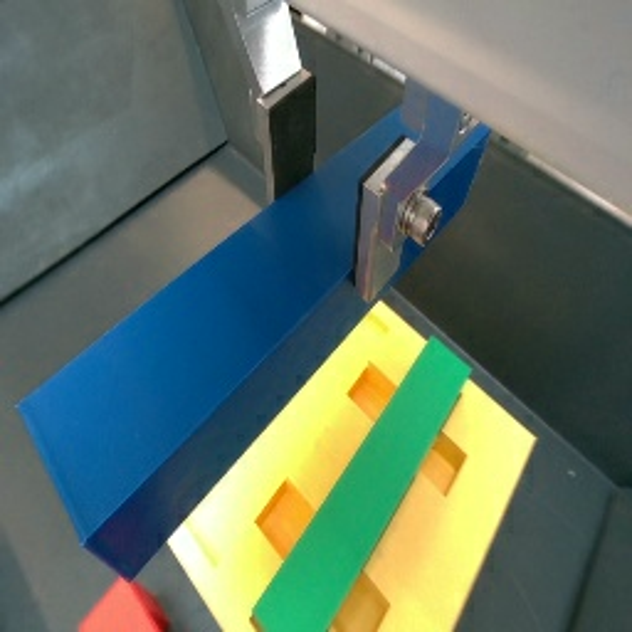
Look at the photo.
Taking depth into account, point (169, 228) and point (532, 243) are 386 millimetres apart.
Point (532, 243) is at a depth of 318 millimetres.
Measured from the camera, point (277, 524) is 292 millimetres away.
